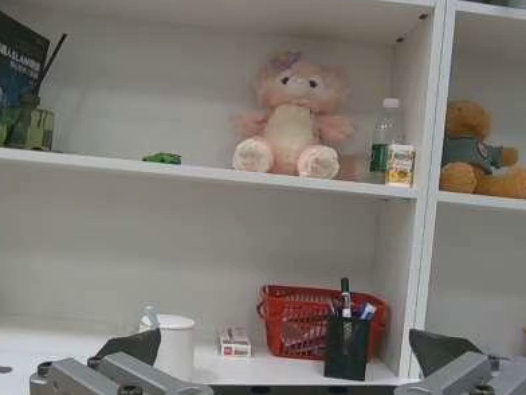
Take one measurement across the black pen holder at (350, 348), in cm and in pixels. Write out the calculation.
Physical span ≈ 7.1 cm
Edges: (327, 346), (368, 350)
Apparent span = √((368 - 327)² + (350 - 346)²) = 41 px
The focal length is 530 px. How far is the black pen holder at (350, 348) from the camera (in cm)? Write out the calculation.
Depth = focal length · physical span / apparent span = 530 · 7.1 / 41 = 91.8 cm
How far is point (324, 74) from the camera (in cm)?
107.8
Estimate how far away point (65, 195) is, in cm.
114.1
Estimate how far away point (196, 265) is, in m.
1.161
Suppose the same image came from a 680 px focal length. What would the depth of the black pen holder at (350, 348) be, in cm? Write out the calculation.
Depth = focal length · physical span / apparent span = 680 · 7.1 / 41 = 117.8 cm
